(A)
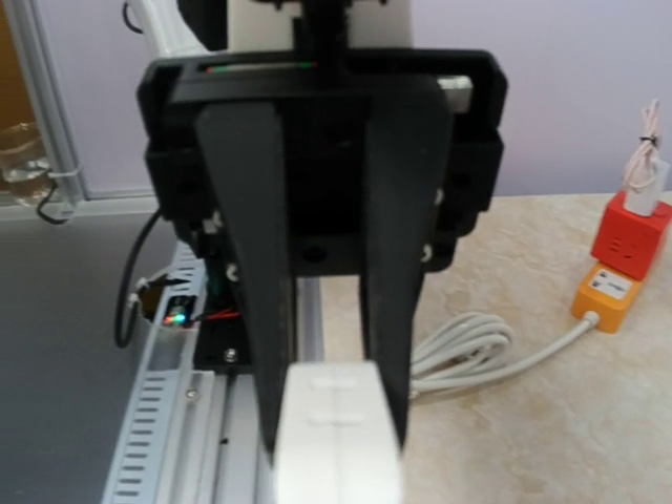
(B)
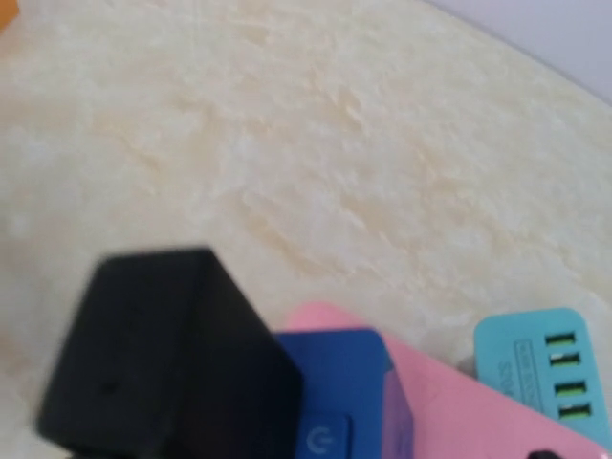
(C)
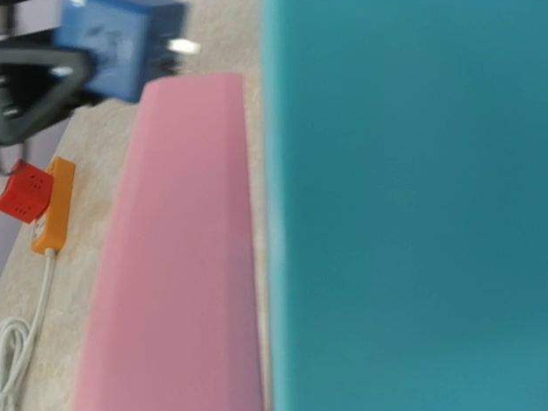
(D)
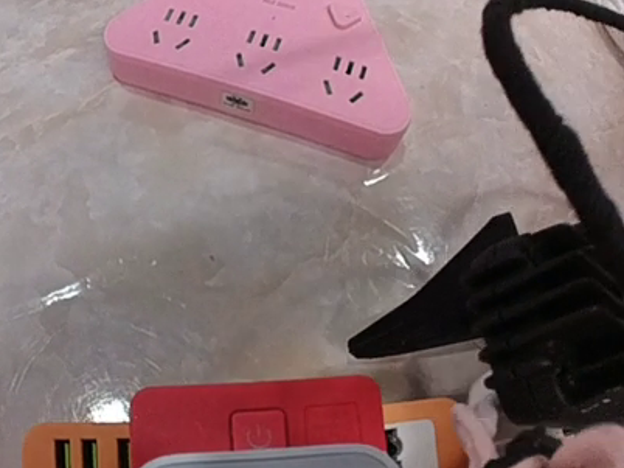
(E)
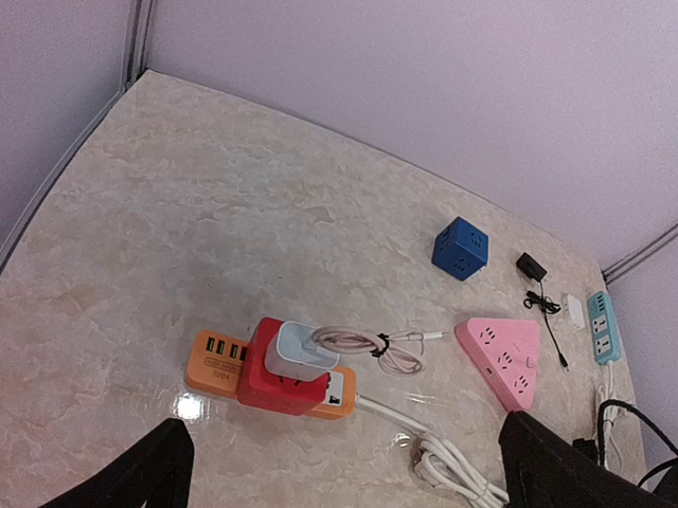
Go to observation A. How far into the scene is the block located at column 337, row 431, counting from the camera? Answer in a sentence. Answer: The z-distance from the camera to the block located at column 337, row 431 is 0.072m.
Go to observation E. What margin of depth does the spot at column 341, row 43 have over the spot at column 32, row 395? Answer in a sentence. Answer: The range offset of the spot at column 341, row 43 beyond the spot at column 32, row 395 is 0.252m.
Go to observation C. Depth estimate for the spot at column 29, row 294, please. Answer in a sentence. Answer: The spot at column 29, row 294 lies at roughly 0.604m from the camera.
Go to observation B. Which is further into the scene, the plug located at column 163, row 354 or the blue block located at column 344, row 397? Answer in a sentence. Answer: Of the plug located at column 163, row 354 and the blue block located at column 344, row 397, the one farther from the camera is the blue block.
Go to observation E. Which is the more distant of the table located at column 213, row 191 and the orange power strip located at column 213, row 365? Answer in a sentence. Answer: Out of the table located at column 213, row 191 and the orange power strip located at column 213, row 365, the one further from the camera is the table.
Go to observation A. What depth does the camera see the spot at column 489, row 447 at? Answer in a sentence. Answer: The estimated depth of the spot at column 489, row 447 from the camera is 0.378m.
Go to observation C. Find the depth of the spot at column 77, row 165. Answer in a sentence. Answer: Measured from the camera, the spot at column 77, row 165 is 0.662m away.
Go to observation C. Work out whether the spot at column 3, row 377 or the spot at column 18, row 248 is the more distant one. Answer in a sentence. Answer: Between the spot at column 3, row 377 and the spot at column 18, row 248, the one lying at greater depth is the spot at column 18, row 248.
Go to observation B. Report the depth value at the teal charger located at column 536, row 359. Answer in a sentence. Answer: Seen from the camera, the teal charger located at column 536, row 359 lies at a depth of 0.183m.
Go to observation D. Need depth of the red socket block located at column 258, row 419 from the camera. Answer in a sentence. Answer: The range from the camera to the red socket block located at column 258, row 419 is 0.117m.
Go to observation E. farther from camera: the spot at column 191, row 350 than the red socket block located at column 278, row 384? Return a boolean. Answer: True
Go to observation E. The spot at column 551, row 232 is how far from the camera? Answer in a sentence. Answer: Seen from the camera, the spot at column 551, row 232 lies at a depth of 0.764m.
